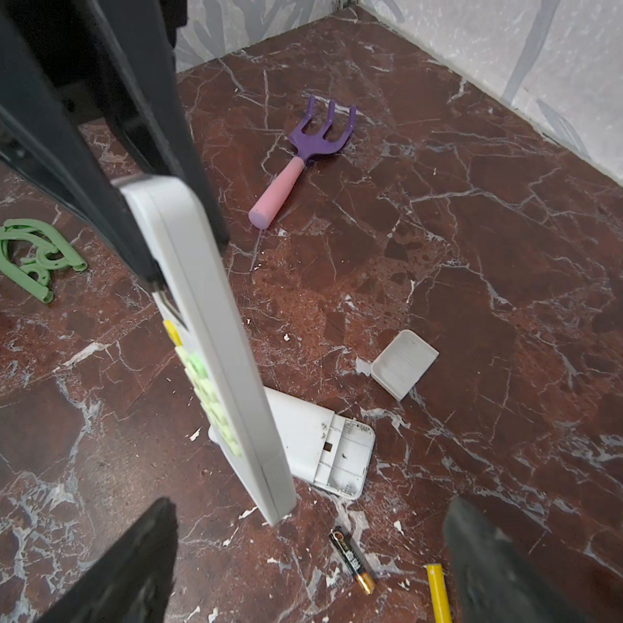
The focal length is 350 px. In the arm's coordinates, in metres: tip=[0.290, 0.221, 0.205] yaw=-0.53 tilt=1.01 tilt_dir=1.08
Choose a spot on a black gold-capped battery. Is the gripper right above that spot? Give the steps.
Black gold-capped battery: pixel (353, 558)
Going straight down, the gripper lands at: (318, 531)
Offset right in the image ≈ 0.024 m
Offset up in the image ≈ -0.016 m
Image right, in the arm's axes = (cos(yaw), sin(yaw)) = (cos(-0.53), sin(-0.53)) = (0.863, -0.506)
Image up, in the arm's axes = (-sin(yaw), cos(yaw)) = (0.506, 0.863)
Move = offset right × image right + offset up × image up = 0.024 × (0.863, -0.506) + (-0.016) × (0.506, 0.863) = (0.013, -0.026) m
New position = tip + move = (0.290, 0.221) + (0.013, -0.026) = (0.303, 0.195) m
Length of the move = √(0.013² + (-0.026)²) = 0.029 m
Lined up (within 0.02 m)? 0.029 ≥ 0.02, so no
